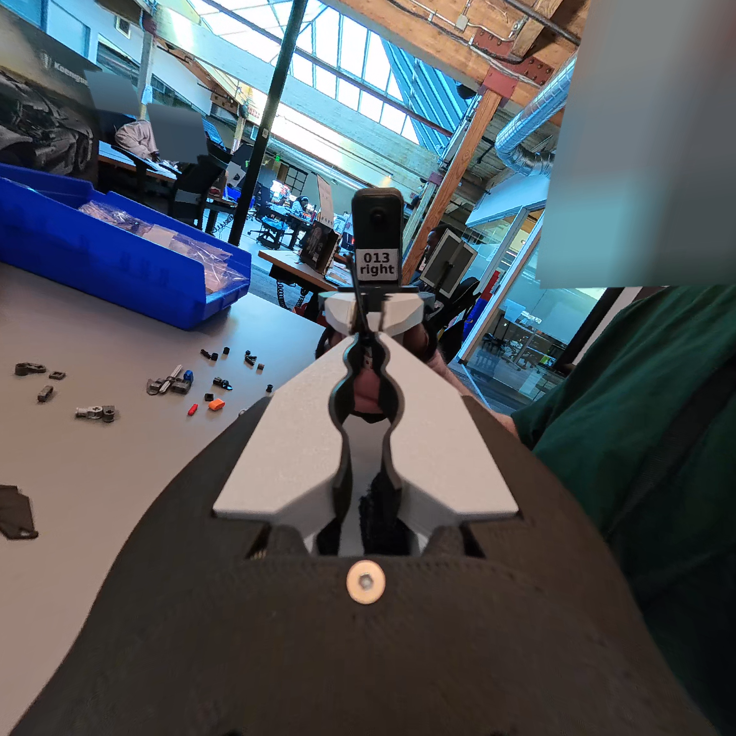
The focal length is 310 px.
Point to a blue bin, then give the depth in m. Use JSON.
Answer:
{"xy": [119, 255], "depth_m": 0.382}

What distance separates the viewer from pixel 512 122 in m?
3.412

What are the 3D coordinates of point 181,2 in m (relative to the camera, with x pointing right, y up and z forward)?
(-2.730, 5.351, 4.521)

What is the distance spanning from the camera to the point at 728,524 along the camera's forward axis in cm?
16.6

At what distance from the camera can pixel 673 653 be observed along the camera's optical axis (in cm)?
16.0

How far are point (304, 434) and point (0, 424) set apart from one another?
0.273m

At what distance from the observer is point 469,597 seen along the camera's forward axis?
4.7 cm

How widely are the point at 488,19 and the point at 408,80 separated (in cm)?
177.2

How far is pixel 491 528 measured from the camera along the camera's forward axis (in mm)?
60

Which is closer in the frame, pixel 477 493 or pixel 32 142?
pixel 477 493

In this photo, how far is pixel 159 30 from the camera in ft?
15.917

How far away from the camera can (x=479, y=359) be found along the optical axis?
4544 millimetres

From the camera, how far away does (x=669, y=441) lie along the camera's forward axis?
0.681 ft

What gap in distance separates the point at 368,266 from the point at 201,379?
0.755 feet

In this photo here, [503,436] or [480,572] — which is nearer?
[480,572]

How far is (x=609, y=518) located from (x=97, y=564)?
0.319 meters

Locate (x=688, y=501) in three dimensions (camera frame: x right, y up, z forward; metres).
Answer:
(0.192, -0.080, 0.185)

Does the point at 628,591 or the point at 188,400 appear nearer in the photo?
the point at 628,591
